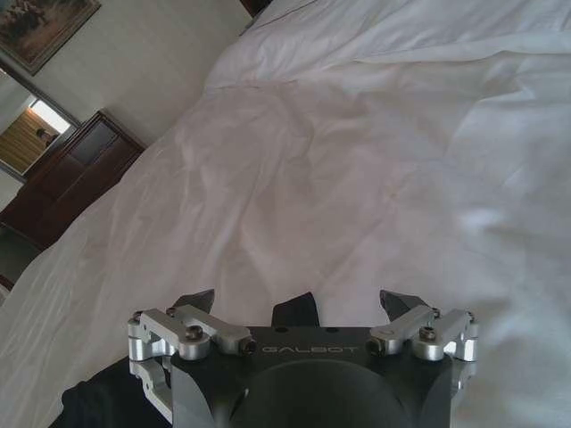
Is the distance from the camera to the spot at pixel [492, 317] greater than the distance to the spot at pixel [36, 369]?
no
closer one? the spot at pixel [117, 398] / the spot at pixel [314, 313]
spot at pixel [314, 313]
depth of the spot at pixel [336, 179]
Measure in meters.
0.338
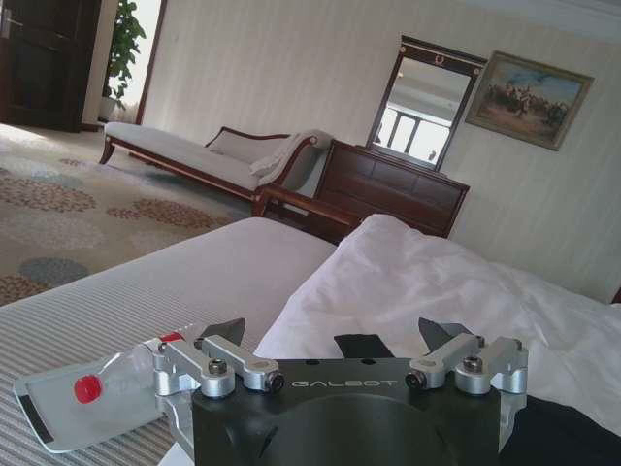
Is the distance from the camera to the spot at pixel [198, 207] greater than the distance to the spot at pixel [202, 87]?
no
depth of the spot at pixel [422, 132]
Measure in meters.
3.391
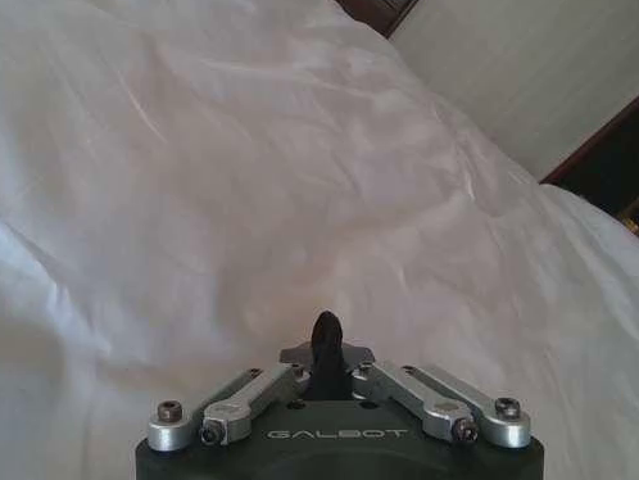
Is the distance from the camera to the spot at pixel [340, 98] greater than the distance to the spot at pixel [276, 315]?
yes
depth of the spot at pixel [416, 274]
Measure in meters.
0.353
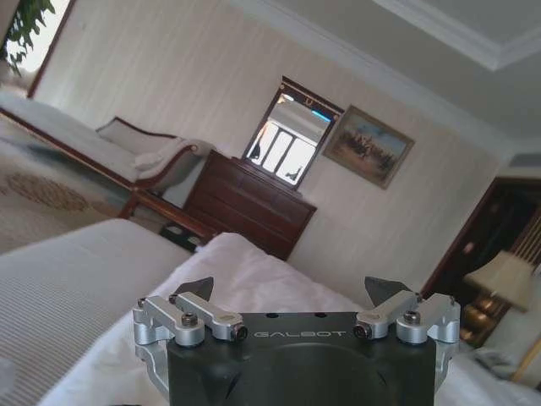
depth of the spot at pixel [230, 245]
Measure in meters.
1.497
